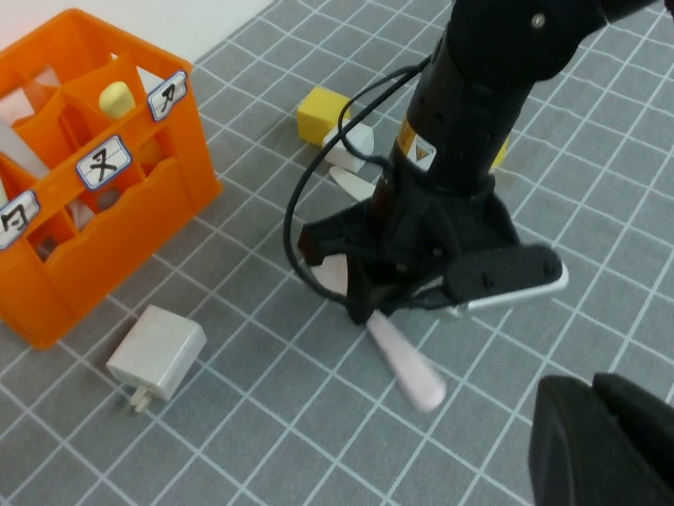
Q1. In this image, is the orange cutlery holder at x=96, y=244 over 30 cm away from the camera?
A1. yes

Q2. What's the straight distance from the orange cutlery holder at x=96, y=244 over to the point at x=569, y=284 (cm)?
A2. approx. 35.8 cm

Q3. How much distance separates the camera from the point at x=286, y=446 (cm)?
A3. approx. 42.9 cm

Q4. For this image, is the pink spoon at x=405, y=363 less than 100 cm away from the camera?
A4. yes

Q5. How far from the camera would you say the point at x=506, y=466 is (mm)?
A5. approx. 413 mm

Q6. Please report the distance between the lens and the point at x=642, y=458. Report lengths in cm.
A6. approx. 8.3 cm

